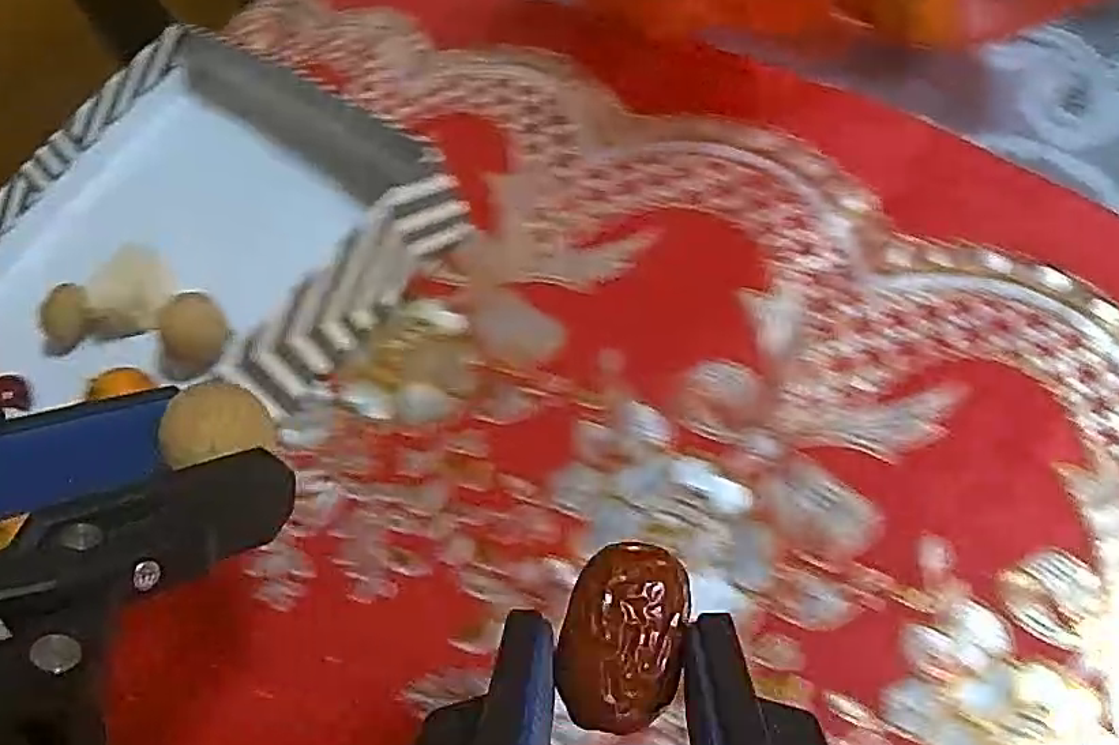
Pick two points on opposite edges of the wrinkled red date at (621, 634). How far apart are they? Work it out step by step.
Real size ≈ 2.8 cm
Endpoints: (608, 732), (635, 543)
Apparent size = √((635 - 608)² + (732 - 543)²) = 191 px
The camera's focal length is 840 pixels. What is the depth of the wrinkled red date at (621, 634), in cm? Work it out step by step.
Depth = focal length · real size / apparent size = 840 · 2.8 / 191 = 12.3 cm
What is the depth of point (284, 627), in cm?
22.6
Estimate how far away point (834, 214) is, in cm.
25.3
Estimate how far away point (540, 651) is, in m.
0.108
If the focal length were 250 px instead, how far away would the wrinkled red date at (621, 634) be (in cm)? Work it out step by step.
Depth = focal length · real size / apparent size = 250 · 2.8 / 191 = 3.7 cm
